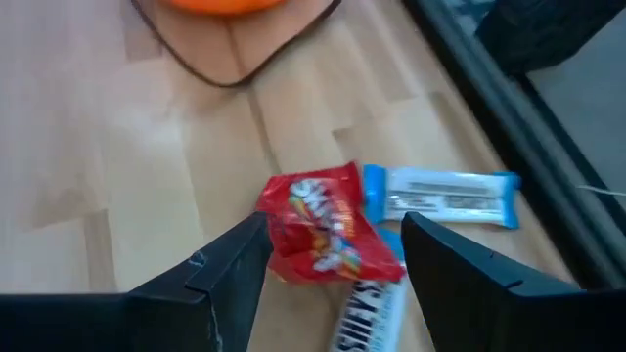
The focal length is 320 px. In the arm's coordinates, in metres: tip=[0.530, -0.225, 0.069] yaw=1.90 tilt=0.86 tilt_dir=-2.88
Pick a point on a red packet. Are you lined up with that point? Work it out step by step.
Red packet: at (323, 240)
Spot straight below the gripper: (327, 254)
Offset right in the picture: about -0.002 m
Offset up in the picture: about 0.008 m
Picture right, in the arm's axes = (cos(yaw), sin(yaw)) = (cos(1.90), sin(1.90)) = (-0.323, 0.946)
Picture up, in the arm's axes = (-sin(yaw), cos(yaw)) = (-0.946, -0.323)
Move = offset right * picture right + offset up * picture up = -0.002 * (-0.323, 0.946) + 0.008 * (-0.946, -0.323) = (-0.007, -0.004) m
New position = tip + move = (0.530, -0.225) + (-0.007, -0.004) = (0.523, -0.229) m
Distance to move = sqrt((-0.007)^2 + (-0.004)^2) = 0.008 m
Lined up (within 0.02 m)? 0.008 < 0.02, so yes
